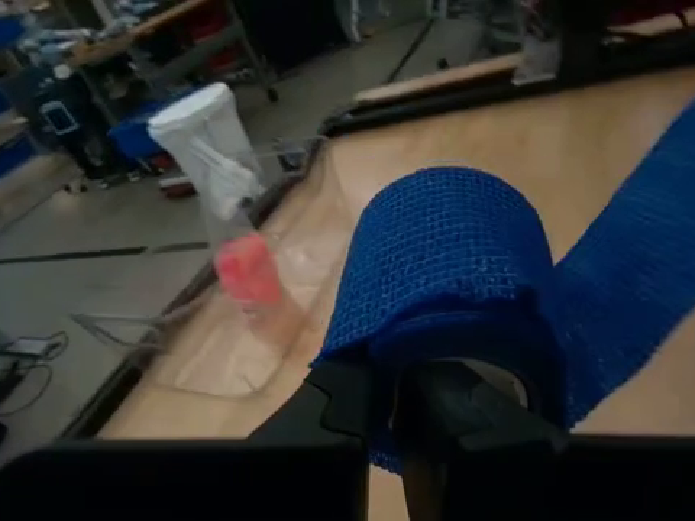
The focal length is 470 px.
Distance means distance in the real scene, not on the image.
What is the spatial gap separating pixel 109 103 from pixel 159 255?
1.563 m

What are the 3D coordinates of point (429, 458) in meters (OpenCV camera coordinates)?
(0.013, 0.031, 0.073)

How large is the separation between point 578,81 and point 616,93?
55 millimetres

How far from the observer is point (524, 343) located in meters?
0.087

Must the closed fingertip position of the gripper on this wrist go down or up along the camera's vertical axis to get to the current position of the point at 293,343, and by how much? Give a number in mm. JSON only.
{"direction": "down", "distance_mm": 52}

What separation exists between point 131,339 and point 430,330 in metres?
0.441

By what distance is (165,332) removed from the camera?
1.571 feet

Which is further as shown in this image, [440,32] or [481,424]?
[440,32]

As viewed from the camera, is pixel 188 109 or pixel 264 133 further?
pixel 264 133

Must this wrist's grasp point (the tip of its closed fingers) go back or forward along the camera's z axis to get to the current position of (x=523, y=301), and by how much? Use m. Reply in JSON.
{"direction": "back", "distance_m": 0.023}

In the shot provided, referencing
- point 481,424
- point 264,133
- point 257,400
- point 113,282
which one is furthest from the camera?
point 264,133

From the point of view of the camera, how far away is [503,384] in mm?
92

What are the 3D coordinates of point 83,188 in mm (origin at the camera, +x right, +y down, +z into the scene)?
(-2419, -656, 4222)

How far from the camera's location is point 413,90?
73.9cm

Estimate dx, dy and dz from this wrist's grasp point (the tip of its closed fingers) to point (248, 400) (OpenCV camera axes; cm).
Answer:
(-8.7, 9.2, 26.2)

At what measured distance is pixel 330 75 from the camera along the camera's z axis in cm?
413.8

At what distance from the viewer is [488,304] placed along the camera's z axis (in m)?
0.085

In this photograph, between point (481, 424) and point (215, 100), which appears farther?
point (215, 100)

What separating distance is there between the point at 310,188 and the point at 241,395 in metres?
0.332

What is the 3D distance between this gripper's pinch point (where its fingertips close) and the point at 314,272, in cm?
37.1

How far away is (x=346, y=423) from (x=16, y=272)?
3902 mm

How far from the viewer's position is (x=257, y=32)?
4.305 meters

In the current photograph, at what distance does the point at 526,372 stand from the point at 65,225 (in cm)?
418.2

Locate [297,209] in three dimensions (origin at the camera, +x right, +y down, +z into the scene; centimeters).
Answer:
(-6.4, -6.6, 60.2)

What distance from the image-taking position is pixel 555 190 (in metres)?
0.442

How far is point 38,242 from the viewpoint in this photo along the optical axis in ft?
11.624

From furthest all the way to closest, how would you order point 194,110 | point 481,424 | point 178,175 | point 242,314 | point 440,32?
point 440,32 > point 178,175 > point 194,110 > point 242,314 > point 481,424
